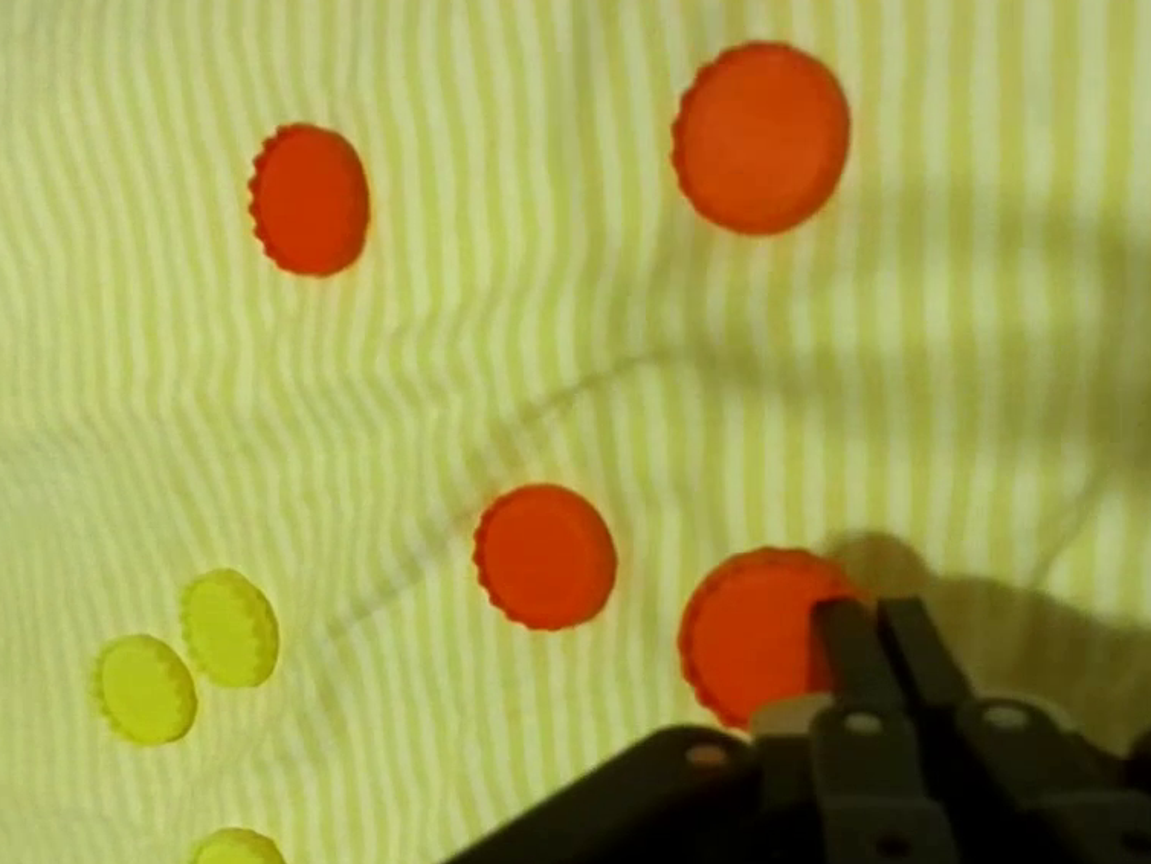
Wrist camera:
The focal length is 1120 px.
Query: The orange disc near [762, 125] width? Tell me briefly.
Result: 1.3in wide.
